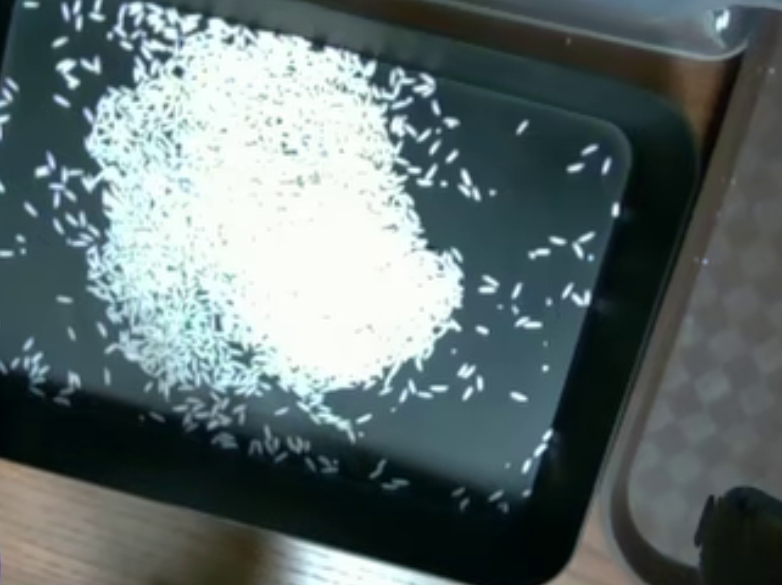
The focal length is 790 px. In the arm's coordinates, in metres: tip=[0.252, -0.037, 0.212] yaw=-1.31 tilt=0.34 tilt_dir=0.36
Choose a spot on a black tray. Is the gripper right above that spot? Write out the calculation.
Black tray: at (98, 432)
Spot straight below the gripper: (356, 276)
Gap right in the image ≈ -0.106 m
Gap up in the image ≈ -0.067 m
Image right, in the arm's axes = (cos(yaw), sin(yaw)) = (cos(-1.31), sin(-1.31)) = (0.258, -0.966)
Image up, in the arm's axes = (-sin(yaw), cos(yaw)) = (0.966, 0.258)
Move = gap right · image right + gap up · image up = -0.106 · (0.258, -0.966) + (-0.067) · (0.966, 0.258) = (-0.092, 0.085) m
New position = tip + move = (0.252, -0.037) + (-0.092, 0.085) = (0.160, 0.048) m
Distance to move = √((-0.092)² + 0.085²) = 0.125 m
Lined up (within 0.02 m)? 0.125 ≥ 0.02, so no
